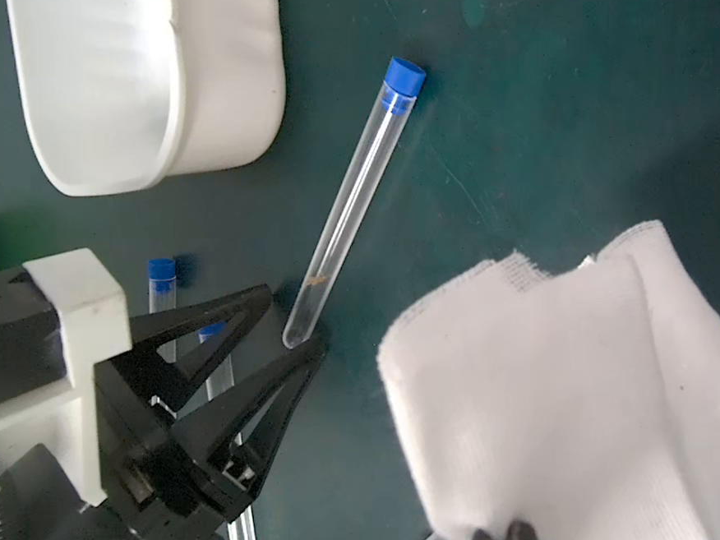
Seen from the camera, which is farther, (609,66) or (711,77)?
(609,66)

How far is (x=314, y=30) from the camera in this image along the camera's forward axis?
0.29 m

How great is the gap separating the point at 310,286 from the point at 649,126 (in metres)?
0.20

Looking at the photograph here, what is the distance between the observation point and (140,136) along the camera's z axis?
387 mm

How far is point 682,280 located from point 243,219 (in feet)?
0.90

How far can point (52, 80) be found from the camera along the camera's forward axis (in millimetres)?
366

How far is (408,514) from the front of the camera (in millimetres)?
289

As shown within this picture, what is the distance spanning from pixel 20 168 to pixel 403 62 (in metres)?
0.47

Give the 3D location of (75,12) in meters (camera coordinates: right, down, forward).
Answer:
(-0.160, -0.142, 0.370)

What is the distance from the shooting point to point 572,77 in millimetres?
192

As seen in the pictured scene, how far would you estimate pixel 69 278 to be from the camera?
0.27 metres

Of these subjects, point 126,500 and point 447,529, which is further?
point 126,500

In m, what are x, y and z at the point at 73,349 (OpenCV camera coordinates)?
(-0.111, 0.029, 0.263)

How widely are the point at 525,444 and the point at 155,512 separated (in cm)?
21.8

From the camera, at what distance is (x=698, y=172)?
6.45 inches

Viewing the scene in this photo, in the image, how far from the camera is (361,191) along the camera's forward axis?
280 mm

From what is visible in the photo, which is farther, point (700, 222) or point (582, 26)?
point (582, 26)
